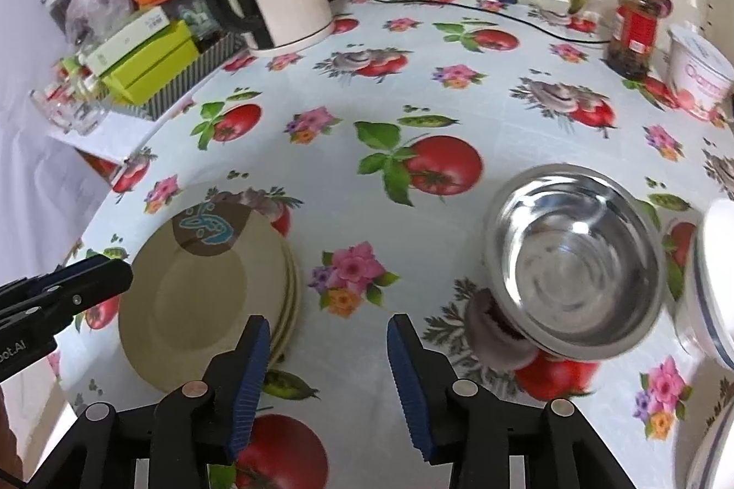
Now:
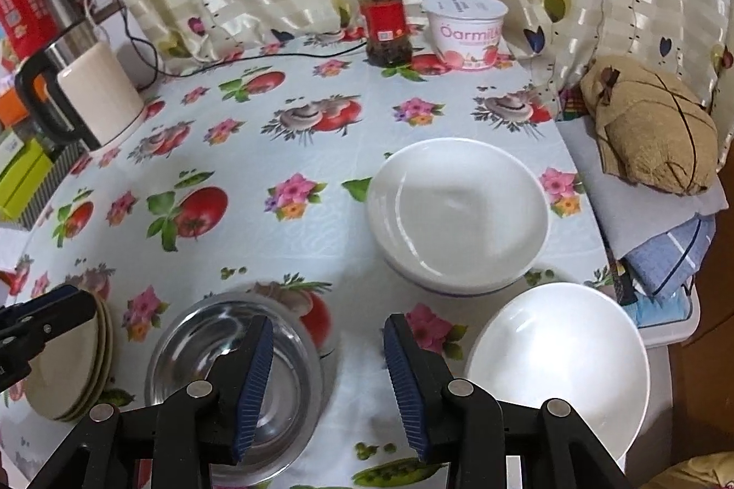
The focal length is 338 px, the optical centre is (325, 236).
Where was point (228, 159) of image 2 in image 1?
[474, 112]
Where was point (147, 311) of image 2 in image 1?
[359, 276]
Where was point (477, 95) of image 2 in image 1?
[705, 148]
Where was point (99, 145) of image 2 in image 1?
[272, 44]
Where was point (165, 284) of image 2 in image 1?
[390, 246]
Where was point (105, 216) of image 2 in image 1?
[283, 128]
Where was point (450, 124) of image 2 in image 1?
[690, 169]
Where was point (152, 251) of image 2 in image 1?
[368, 194]
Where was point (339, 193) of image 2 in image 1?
hidden
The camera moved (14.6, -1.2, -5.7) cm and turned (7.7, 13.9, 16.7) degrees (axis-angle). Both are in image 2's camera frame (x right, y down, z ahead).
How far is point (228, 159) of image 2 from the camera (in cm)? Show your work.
Same point in image 1: (474, 112)
Lens distortion: too large to triangulate
Depth: about 37.2 cm
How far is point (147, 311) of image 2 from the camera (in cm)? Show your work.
Same point in image 1: (359, 276)
Lens distortion: too large to triangulate
Depth: about 28.0 cm
